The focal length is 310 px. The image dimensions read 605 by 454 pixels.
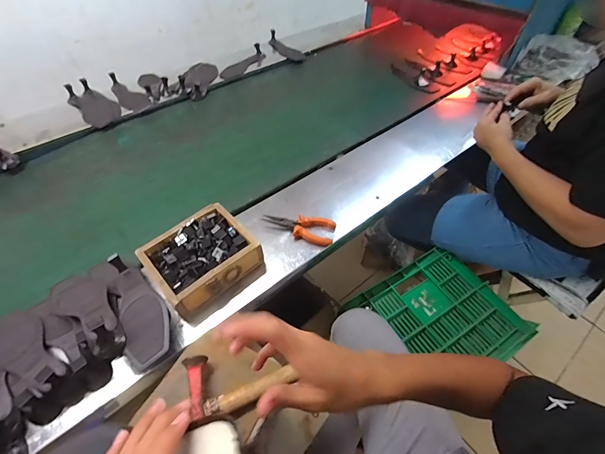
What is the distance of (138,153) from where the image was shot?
32.50 inches

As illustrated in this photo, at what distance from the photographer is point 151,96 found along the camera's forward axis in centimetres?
100.4

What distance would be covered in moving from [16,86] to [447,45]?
1.980 m

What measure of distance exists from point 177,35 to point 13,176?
135.0 centimetres

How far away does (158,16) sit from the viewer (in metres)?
1.661

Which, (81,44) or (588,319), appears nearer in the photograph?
(588,319)

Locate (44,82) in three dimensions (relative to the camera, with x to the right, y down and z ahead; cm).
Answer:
(-127.4, -71.1, 152.1)

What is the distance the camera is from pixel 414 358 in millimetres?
356

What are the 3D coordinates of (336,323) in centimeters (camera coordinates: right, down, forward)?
(7.5, 21.1, 67.3)

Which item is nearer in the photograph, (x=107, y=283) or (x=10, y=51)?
(x=107, y=283)

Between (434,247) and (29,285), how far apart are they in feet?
3.144

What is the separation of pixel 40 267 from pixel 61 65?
4.641 ft

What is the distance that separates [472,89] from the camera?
1044 mm

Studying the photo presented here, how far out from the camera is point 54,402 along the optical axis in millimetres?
448

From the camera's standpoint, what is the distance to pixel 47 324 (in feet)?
1.733

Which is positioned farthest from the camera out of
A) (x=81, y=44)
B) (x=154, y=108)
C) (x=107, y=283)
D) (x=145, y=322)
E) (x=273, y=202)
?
(x=81, y=44)

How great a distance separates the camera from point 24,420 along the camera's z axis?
1.438 feet

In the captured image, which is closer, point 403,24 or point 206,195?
point 206,195

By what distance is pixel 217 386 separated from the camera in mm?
448

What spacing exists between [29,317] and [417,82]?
48.10 inches

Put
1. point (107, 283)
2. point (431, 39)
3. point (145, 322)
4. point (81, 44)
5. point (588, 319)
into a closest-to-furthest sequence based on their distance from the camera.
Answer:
1. point (145, 322)
2. point (107, 283)
3. point (431, 39)
4. point (588, 319)
5. point (81, 44)

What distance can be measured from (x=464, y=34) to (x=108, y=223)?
152.6 centimetres

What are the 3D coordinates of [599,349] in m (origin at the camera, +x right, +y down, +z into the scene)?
(1.216, 0.501, 1.260)
